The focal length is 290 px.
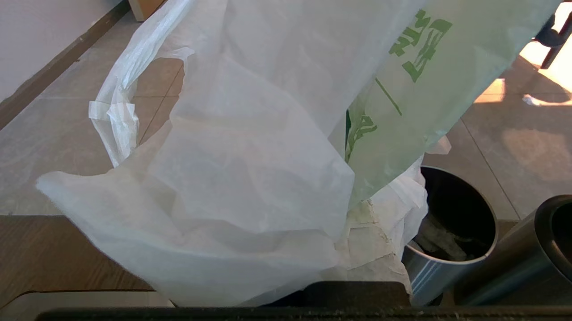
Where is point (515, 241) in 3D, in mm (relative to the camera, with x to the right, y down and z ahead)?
(393, 140, 490)

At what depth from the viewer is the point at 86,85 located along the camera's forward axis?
1.358 m

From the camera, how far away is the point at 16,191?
0.927 m

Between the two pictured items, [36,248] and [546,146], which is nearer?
[36,248]

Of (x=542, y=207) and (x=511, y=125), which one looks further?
(x=511, y=125)

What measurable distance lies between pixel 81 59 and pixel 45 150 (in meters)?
0.737

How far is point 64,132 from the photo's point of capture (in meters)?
1.127

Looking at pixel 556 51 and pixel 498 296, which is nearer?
pixel 498 296

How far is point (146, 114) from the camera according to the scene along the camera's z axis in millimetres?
1183

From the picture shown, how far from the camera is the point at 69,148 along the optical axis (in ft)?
3.480

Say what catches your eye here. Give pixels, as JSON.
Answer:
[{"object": "trash bag", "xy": [250, 178]}, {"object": "steel bin", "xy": [452, 263]}]

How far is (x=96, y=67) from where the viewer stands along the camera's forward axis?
1479mm

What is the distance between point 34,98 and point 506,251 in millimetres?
1765

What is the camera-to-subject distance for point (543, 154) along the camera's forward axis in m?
0.997

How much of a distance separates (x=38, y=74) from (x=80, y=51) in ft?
1.054

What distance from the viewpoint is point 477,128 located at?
3.558ft

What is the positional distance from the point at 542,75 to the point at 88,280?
194.1cm

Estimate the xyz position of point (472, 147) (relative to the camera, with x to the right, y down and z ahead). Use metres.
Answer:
(0.657, -0.046, 1.016)
